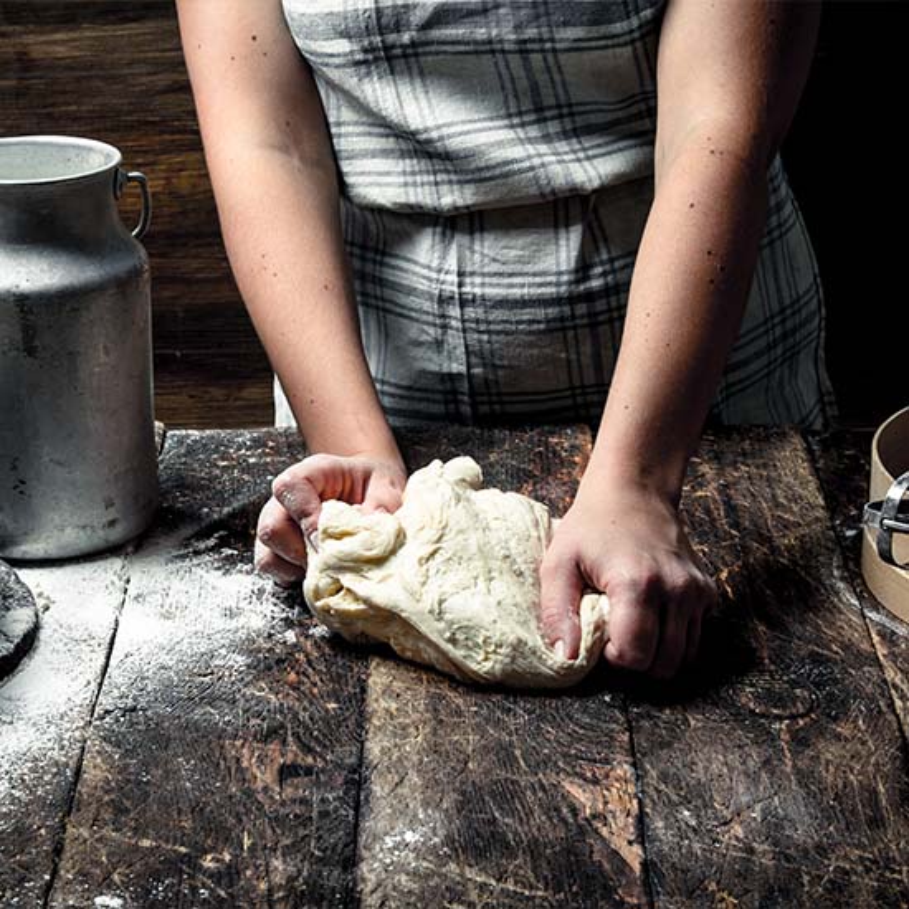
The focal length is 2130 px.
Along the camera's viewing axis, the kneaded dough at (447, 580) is 1.27m out.
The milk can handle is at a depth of 1.39m.
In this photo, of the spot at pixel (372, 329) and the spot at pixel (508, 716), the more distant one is the spot at pixel (372, 329).
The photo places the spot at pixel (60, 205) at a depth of 1.30m.
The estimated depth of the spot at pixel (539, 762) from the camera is 1.18m.
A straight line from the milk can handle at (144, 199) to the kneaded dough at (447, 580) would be 0.34m long.
